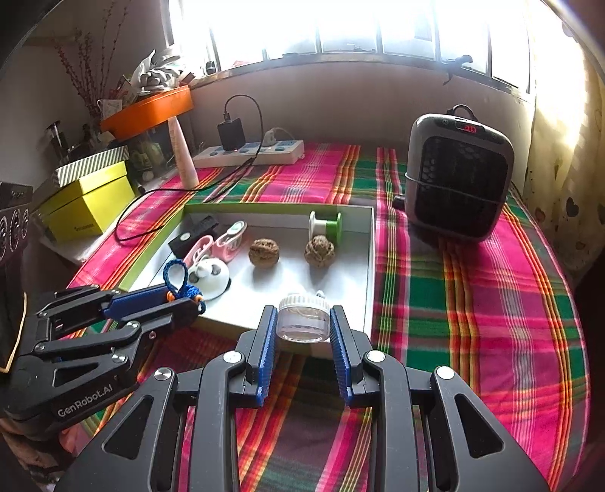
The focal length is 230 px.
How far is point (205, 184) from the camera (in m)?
0.407
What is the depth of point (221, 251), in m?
0.231
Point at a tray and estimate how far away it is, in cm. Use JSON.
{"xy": [347, 284], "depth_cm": 20.5}
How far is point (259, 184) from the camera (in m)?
0.356
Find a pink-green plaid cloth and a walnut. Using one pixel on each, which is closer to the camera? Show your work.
Pink-green plaid cloth: pixel (490, 310), depth ≈ 16.0 cm
Walnut: pixel (263, 253), depth ≈ 21.7 cm
Depths: 16.0 < 21.7
Closer: pink-green plaid cloth
